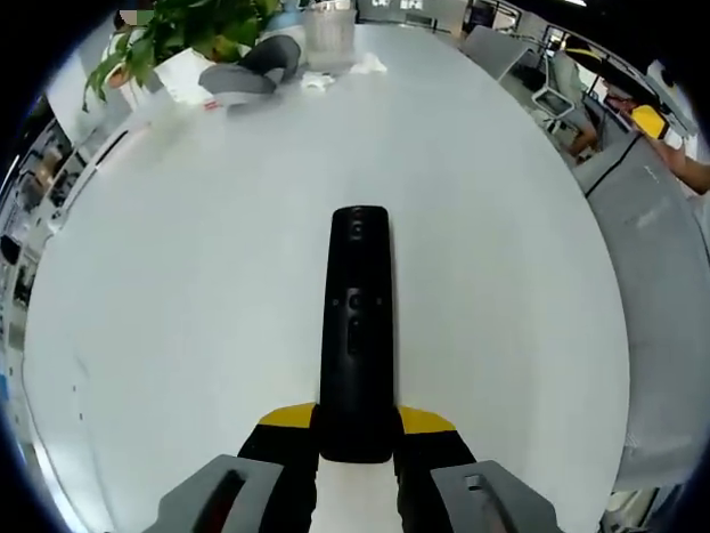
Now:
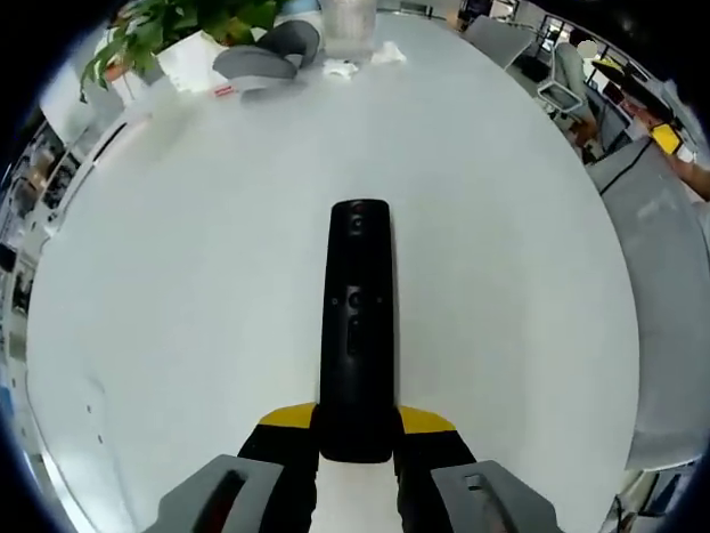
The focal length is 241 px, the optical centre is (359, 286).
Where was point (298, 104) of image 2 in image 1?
[271, 117]
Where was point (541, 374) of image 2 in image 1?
[494, 386]
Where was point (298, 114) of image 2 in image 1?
[269, 127]
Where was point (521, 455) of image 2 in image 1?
hidden
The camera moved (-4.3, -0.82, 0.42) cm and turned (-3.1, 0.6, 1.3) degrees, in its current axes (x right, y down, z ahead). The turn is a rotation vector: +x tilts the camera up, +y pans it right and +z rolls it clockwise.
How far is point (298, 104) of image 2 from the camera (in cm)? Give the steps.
Match in image 1: (271, 117)
Lens distortion: too large to triangulate
Depth ≈ 20.2 cm
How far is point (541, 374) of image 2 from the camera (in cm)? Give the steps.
Match in image 1: (494, 386)
Lens distortion: too large to triangulate
Depth ≈ 12.4 cm
